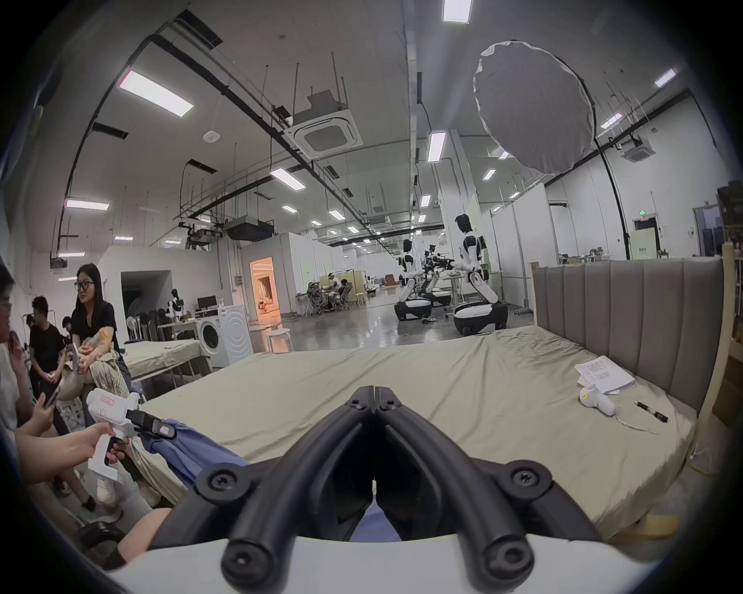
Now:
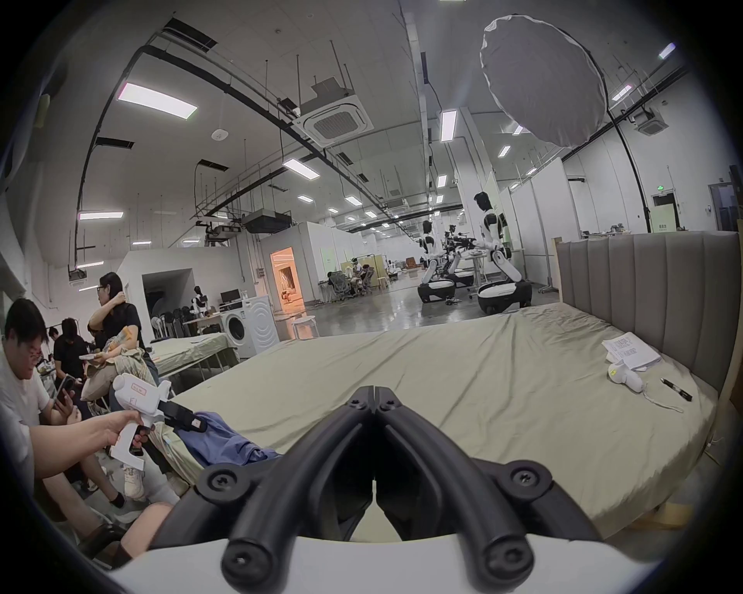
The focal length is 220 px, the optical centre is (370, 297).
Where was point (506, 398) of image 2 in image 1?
[474, 421]
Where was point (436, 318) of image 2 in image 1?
[412, 337]
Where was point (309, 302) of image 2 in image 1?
[285, 314]
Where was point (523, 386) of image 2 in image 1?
[491, 410]
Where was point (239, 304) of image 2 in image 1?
[215, 312]
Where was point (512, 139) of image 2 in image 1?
[498, 163]
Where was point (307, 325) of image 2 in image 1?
[282, 338]
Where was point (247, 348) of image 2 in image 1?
[220, 357]
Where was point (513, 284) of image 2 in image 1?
[489, 306]
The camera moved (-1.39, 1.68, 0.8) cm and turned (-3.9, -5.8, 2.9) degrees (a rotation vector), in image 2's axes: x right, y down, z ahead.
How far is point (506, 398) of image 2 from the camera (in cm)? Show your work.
In image 1: (474, 421)
Lens distortion: too large to triangulate
Depth by eye ≈ 45.0 cm
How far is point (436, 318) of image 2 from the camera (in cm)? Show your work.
In image 1: (412, 337)
Lens distortion: small
Without the rotation = (412, 337) rotated by (3.9, 5.8, -2.9) degrees = (437, 320)
Parallax in y = 320 - 318 = 2 px, too small to triangulate
Depth by eye ≈ 310.6 cm
